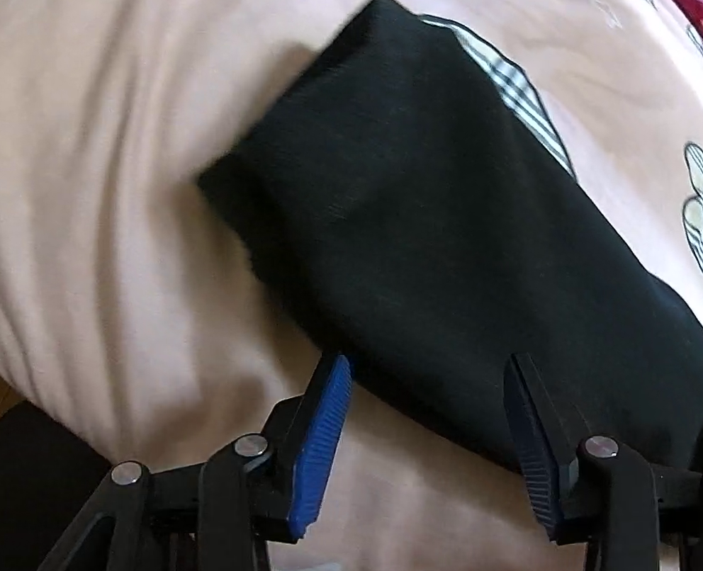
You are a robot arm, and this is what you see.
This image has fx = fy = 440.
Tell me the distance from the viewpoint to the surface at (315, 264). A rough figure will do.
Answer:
About 151 mm
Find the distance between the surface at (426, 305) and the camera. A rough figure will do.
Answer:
About 161 mm
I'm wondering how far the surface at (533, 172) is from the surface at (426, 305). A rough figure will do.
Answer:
About 85 mm
